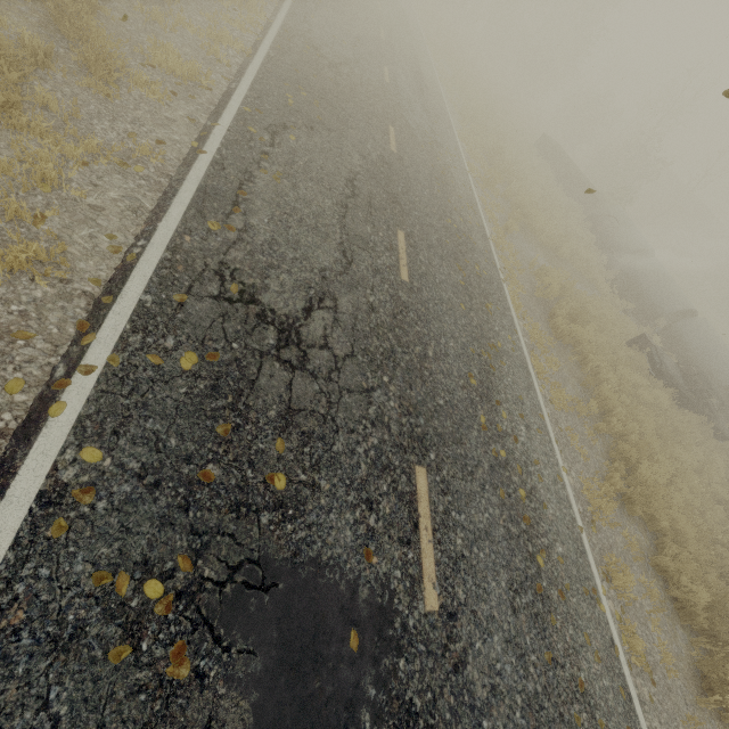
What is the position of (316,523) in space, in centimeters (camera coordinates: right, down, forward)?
(-47, 154, 352)

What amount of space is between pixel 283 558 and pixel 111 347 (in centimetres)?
248

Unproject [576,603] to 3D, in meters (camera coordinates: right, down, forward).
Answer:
(2.97, 3.34, 5.10)

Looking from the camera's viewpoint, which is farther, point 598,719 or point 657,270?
point 657,270

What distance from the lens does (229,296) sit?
435cm

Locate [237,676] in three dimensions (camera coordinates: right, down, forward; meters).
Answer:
(-0.93, 2.27, 2.66)

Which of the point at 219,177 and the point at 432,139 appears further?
the point at 432,139

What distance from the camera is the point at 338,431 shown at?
4.20 metres

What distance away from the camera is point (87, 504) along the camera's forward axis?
2.70 m

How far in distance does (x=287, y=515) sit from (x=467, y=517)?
2439 mm

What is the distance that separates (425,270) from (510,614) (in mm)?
5703

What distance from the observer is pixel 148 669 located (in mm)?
2441

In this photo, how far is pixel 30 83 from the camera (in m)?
4.53

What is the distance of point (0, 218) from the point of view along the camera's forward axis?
3549mm

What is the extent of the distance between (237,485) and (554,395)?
7425 mm

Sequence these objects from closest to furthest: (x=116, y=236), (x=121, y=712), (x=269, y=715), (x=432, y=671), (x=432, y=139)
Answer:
(x=121, y=712) → (x=269, y=715) → (x=432, y=671) → (x=116, y=236) → (x=432, y=139)

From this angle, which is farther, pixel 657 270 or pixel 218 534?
pixel 657 270

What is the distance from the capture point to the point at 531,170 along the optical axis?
62.3 feet

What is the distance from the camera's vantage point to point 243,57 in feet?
26.1

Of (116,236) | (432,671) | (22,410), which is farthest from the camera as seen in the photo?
(116,236)

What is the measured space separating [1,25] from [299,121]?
4.42m

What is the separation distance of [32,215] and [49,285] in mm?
897

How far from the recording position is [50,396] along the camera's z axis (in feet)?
9.75
